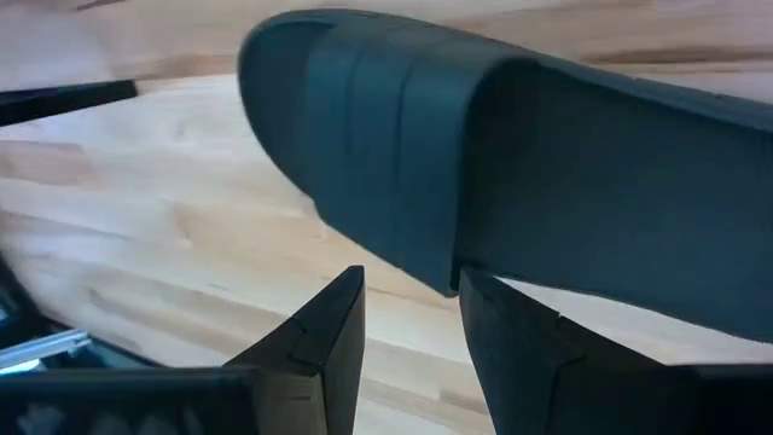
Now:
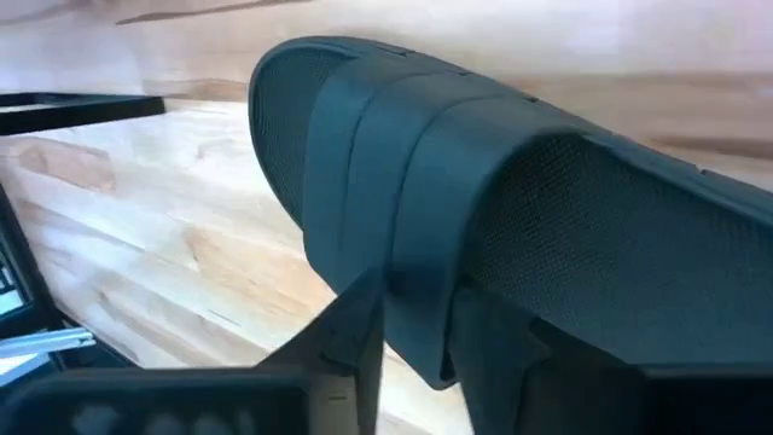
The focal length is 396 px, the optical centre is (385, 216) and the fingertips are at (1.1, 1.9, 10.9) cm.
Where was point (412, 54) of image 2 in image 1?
[381, 16]
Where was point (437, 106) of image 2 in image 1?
[414, 53]
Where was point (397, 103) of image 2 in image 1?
[382, 54]
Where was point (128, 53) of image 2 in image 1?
[90, 39]
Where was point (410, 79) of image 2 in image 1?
[386, 35]
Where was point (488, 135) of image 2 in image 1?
[459, 70]
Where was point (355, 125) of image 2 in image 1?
[349, 79]
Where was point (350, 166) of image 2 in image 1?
[350, 114]
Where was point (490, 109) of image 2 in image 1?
[456, 49]
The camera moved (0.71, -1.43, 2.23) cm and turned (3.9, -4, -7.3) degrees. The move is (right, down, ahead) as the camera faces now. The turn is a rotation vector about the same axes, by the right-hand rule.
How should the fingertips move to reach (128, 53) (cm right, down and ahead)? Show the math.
In image 1: (90, 39)
Lens distortion: small
With the camera's turn undone = (90, 39) rotated by (-3.9, 4, 7.3) degrees = (160, 46)
Parallax in x = 160 - 128 = 32 px
Pixels from centre = 160 - 385 = -225 px
Depth = (focal length × move right - pixels from centre × move ahead) / parallax = (396 × 0.71 - (-225) × 2.23) / 32 = (281.16 - (-501.75)) / 32 = 782.91 / 32 = 24.5 cm
Right of the camera ≈ -16.1 cm
Down from the camera ≈ -10.2 cm
From the fingertips = (right, down, depth) - fingertips = (-16.1, -10.2, 24.5) - (1.1, 1.9, 10.9) = (-17.2, -12.1, 13.6) cm
If I closed now, would that point be between the fingertips? no
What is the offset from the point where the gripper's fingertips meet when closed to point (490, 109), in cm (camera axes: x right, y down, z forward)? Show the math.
In image 1: (456, 49)
Lens distortion: small, but the shift is too small to rely on once the turn is undone
Depth ≈ 10.1 cm
Right of the camera = (x - centre x) × depth / focal length = (490 - 385) × 10.1 / 396 = 2.7 cm
Down from the camera = (y - centre y) × depth / focal length = (109 - 216) × 10.1 / 396 = -2.7 cm
From the fingertips = (right, down, depth) - fingertips = (2.7, -2.7, 10.1) - (1.1, 1.9, 10.9) = (1.6, -4.6, -0.8) cm
If I closed now, would that point be between the fingertips? no
